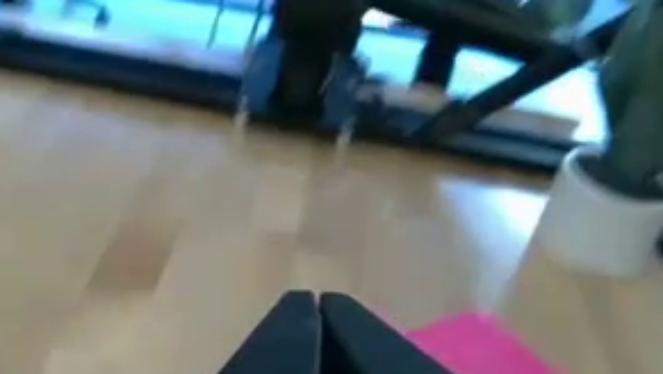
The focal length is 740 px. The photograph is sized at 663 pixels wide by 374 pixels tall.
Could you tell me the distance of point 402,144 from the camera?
779 millimetres

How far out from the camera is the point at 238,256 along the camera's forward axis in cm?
56.8

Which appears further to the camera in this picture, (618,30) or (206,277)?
(618,30)

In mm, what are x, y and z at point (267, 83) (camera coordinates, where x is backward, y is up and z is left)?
(-781, 109, 69)

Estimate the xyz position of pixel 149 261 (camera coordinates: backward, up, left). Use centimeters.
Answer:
(-53.9, -5.5, 13.7)

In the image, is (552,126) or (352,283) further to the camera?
(552,126)

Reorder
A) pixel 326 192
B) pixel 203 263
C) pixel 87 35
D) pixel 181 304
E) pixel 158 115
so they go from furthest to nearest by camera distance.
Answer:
1. pixel 87 35
2. pixel 158 115
3. pixel 326 192
4. pixel 203 263
5. pixel 181 304

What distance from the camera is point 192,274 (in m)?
0.54

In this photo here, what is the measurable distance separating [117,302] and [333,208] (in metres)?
0.23

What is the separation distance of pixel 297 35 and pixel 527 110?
32.3cm

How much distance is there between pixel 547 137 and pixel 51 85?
53.9cm

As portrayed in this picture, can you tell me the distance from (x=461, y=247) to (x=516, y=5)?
19.25 inches

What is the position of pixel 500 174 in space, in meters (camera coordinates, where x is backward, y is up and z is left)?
(-0.775, 0.012, -0.168)

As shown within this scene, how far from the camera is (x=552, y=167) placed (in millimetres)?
786

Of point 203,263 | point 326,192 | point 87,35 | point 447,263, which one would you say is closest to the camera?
point 203,263

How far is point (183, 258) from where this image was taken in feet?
1.81

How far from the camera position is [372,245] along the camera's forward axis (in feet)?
2.03

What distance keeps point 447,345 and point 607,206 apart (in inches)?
9.91

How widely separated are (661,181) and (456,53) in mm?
570

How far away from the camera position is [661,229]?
25.56 inches

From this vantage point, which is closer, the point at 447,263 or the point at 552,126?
the point at 447,263

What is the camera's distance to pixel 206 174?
0.66 m

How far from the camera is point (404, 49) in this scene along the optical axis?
122.4cm
